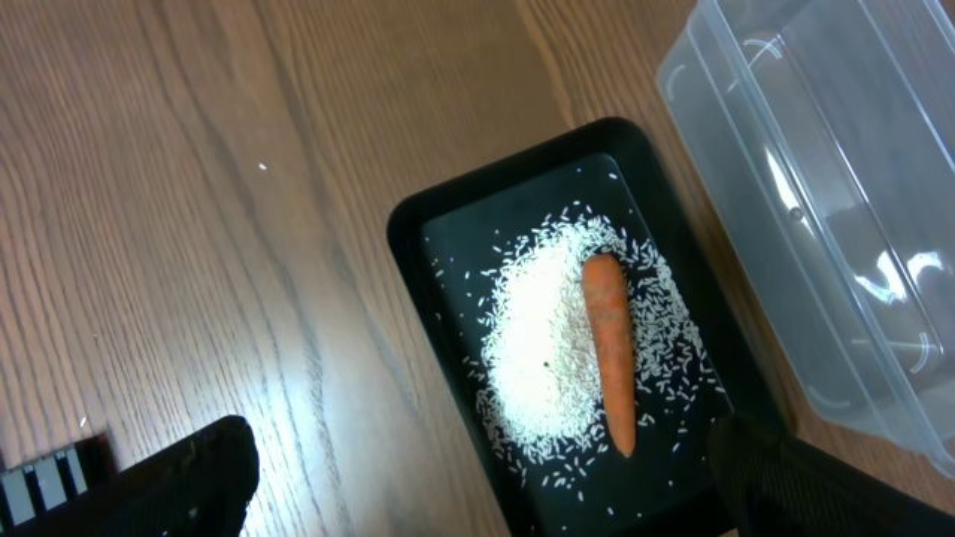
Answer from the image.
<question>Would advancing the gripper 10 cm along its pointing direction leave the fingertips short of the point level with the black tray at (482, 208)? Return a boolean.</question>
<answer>True</answer>
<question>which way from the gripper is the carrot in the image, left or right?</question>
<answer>Right</answer>
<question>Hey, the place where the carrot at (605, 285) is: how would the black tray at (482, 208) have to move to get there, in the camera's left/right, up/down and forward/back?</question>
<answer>Right: 8.2 cm, down: 5.6 cm, back: 2.8 cm</answer>
